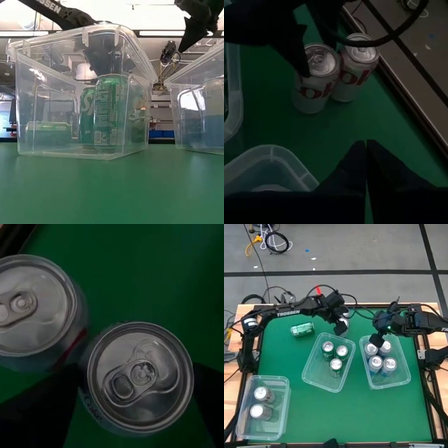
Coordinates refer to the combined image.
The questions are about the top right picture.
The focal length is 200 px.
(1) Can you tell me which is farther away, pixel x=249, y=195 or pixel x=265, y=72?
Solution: pixel x=265, y=72
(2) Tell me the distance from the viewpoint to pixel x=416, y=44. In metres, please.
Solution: around 1.739 meters
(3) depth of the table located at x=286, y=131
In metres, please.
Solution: around 0.347 meters
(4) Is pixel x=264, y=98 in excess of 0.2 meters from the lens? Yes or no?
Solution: yes
